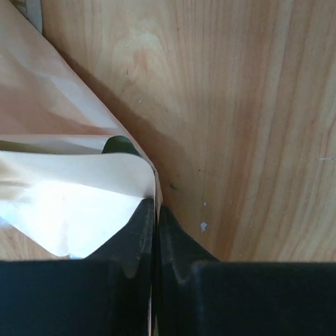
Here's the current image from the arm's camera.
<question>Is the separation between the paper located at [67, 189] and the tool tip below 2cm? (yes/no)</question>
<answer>no</answer>
